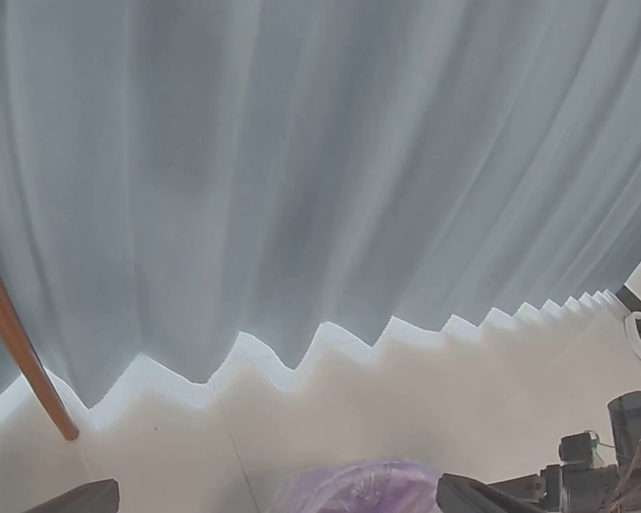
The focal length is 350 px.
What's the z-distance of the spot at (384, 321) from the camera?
Approx. 29.8 inches.
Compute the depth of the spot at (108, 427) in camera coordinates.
Approx. 17.8 inches.
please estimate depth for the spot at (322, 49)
Approx. 16.2 inches.
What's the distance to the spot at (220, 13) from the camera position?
Approx. 10.5 inches.
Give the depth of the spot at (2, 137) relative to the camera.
Approx. 8.9 inches.
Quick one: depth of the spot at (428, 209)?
Approx. 24.0 inches.
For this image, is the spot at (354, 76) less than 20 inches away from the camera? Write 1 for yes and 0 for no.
1
